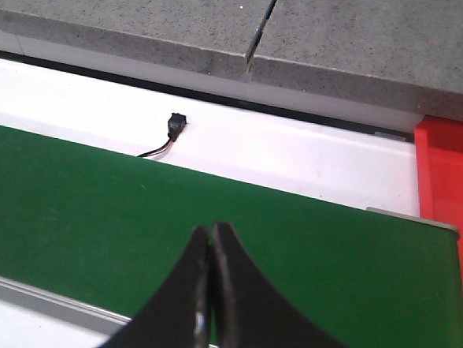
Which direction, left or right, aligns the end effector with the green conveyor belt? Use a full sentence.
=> The lateral correction needed for the green conveyor belt is to the left.
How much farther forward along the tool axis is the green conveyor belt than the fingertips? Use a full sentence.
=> Moving straight along its axis, the tool tip reaches the level of the green conveyor belt after 206 millimetres.
